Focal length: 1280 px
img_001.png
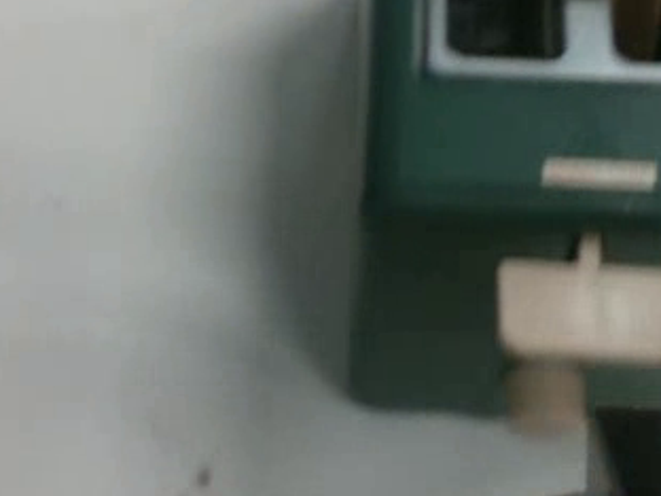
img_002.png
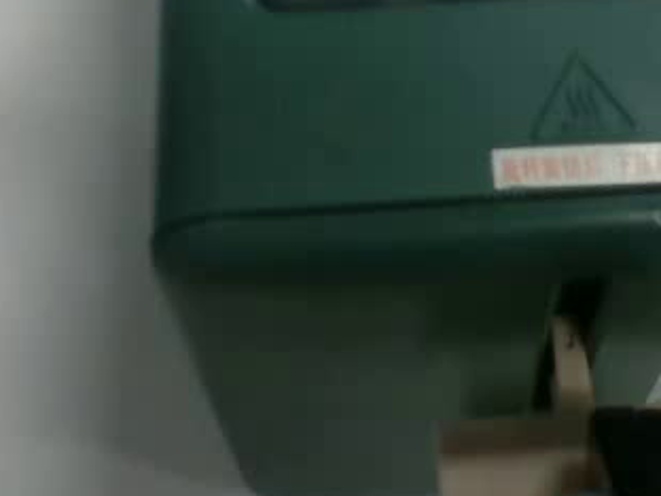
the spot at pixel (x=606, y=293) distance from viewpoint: 19.1cm
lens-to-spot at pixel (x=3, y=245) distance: 36.2cm
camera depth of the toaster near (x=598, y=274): 18.5cm
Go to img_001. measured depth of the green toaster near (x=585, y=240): 35.3cm
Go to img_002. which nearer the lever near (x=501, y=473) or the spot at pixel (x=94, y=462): the lever near (x=501, y=473)
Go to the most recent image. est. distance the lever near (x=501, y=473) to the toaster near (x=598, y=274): 3.3cm
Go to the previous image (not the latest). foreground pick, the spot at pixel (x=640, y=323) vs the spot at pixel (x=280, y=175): the spot at pixel (x=640, y=323)
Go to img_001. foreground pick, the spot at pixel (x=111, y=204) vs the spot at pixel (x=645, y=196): the spot at pixel (x=645, y=196)
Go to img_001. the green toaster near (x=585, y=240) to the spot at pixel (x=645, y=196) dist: 2.1cm
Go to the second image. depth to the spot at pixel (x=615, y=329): 20.5cm
